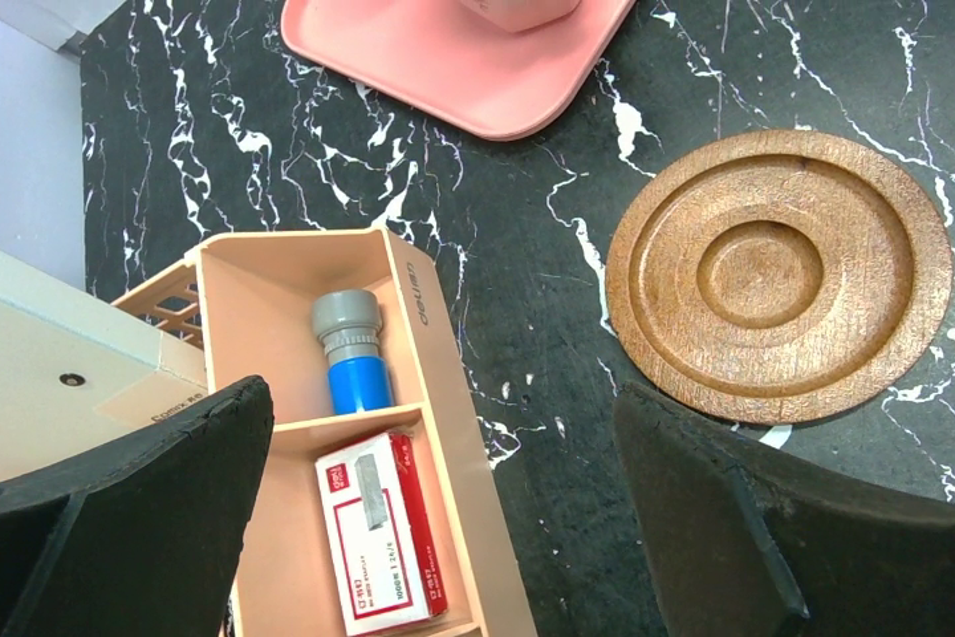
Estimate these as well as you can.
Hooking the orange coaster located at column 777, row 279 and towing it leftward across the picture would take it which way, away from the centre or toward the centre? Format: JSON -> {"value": "toward the centre"}
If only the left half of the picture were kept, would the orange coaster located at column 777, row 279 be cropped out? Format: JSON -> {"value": "yes"}
